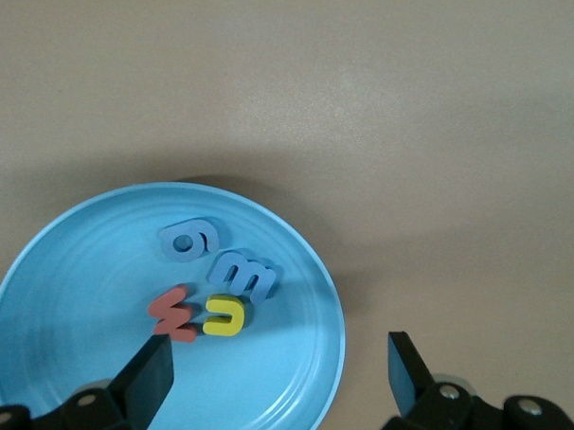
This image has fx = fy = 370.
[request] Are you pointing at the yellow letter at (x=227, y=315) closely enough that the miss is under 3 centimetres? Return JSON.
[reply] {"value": false}
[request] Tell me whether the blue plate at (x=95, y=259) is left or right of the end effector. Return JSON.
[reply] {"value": "left"}
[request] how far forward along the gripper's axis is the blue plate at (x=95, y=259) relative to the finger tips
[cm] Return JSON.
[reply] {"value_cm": 5.5}
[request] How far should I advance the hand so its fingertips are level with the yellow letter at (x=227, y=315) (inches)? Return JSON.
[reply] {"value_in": 2.6}
